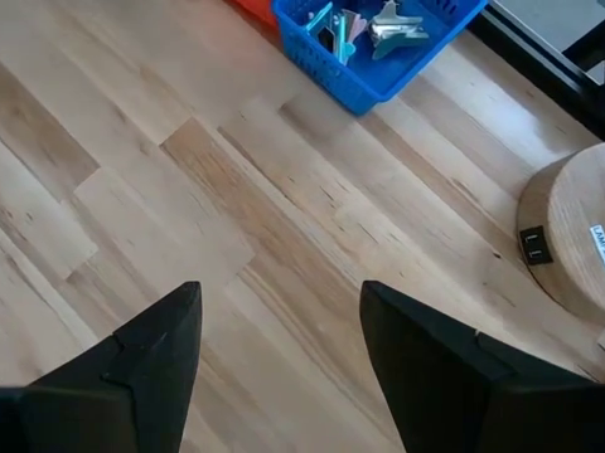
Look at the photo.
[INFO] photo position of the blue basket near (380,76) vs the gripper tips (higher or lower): higher
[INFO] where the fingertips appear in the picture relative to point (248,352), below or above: above
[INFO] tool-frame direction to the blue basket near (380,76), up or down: up
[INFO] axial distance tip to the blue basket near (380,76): 27.7 cm
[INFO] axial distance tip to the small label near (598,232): 17.9 cm
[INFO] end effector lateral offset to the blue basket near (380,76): right: 10.2 cm
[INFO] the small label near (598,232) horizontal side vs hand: right
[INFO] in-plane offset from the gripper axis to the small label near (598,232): right: 24.4 cm, down: 5.2 cm
